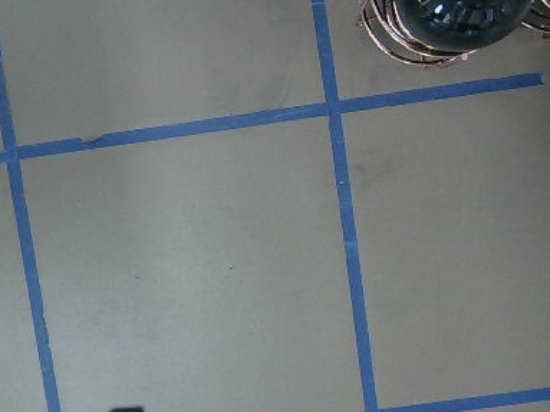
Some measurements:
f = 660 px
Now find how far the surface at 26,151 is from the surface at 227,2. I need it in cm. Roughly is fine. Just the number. 19
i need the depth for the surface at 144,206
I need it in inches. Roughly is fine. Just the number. 20
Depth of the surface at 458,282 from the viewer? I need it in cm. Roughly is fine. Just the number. 50
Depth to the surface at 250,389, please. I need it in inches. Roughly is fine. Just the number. 21
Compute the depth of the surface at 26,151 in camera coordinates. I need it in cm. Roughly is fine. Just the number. 51
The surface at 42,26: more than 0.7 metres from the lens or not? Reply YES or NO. NO
